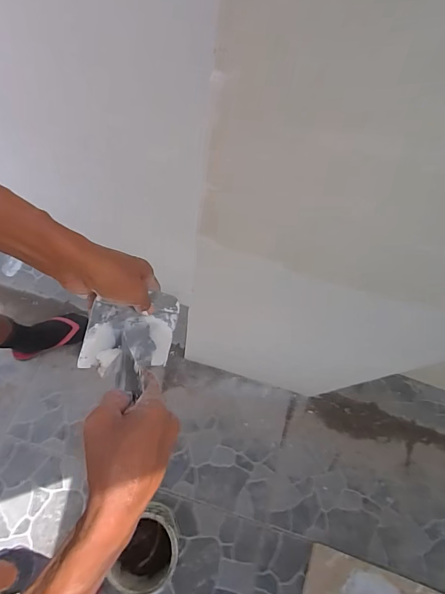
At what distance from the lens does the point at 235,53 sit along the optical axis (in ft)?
0.77

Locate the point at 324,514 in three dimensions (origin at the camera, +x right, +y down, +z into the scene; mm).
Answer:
(282, 604, 1011)

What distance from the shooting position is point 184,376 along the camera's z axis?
109.2cm

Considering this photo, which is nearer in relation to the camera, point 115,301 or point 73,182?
point 115,301

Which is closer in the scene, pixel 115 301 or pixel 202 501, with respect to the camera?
pixel 115 301

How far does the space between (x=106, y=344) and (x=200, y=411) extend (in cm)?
73.6

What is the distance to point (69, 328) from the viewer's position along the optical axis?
1.06 metres

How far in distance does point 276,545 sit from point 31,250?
1.01m

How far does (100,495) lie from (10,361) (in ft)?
3.07

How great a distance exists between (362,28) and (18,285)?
1165 mm

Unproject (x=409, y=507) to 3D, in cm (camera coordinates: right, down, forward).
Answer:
(52.9, 59.5, 103.6)

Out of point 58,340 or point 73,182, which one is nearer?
point 73,182

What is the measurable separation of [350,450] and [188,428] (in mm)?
486

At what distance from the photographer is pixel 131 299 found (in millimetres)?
365

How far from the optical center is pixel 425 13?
0.621 ft

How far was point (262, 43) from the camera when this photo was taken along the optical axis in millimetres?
226

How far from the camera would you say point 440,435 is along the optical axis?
1.12 meters

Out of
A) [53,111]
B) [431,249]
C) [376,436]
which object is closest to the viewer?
[431,249]

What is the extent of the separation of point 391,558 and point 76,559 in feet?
3.47

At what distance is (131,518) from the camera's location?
10.69 inches

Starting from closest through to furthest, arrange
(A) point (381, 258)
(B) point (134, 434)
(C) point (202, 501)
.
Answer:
(B) point (134, 434) < (A) point (381, 258) < (C) point (202, 501)

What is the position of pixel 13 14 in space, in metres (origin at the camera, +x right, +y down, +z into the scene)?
(-0.262, -0.355, 0.445)

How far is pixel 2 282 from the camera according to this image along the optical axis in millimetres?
1113
